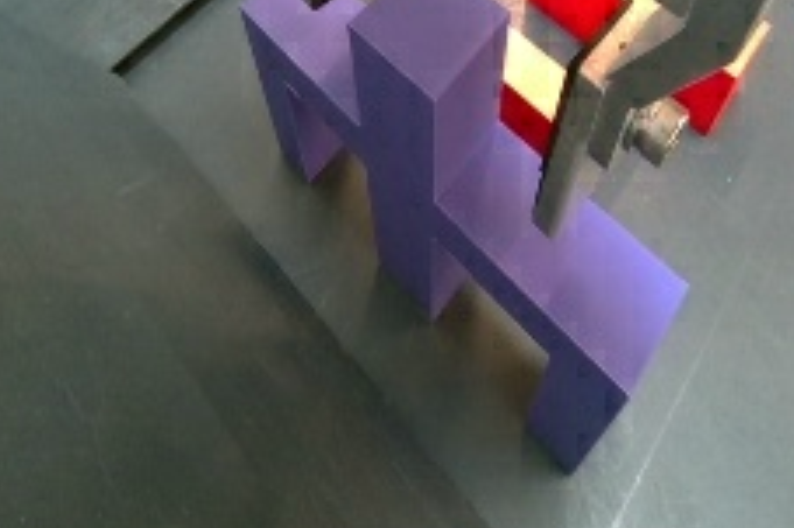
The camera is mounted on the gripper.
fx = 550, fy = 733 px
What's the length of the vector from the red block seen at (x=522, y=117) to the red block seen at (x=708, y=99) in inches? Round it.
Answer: 3 inches
